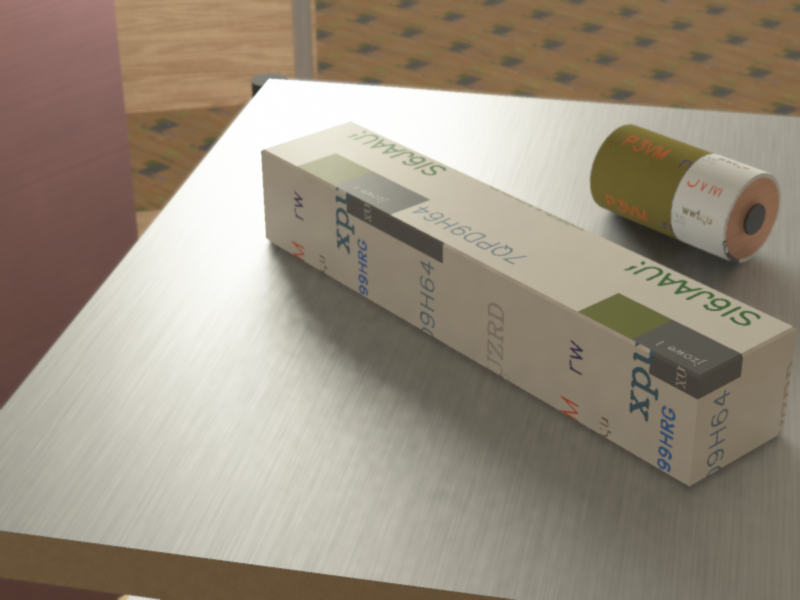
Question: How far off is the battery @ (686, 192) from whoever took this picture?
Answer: 536mm

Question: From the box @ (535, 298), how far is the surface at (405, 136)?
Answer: 208mm

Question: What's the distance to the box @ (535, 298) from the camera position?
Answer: 452mm

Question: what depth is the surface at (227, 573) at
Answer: 403mm

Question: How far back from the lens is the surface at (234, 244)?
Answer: 559mm

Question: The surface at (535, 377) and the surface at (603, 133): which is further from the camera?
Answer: the surface at (603, 133)

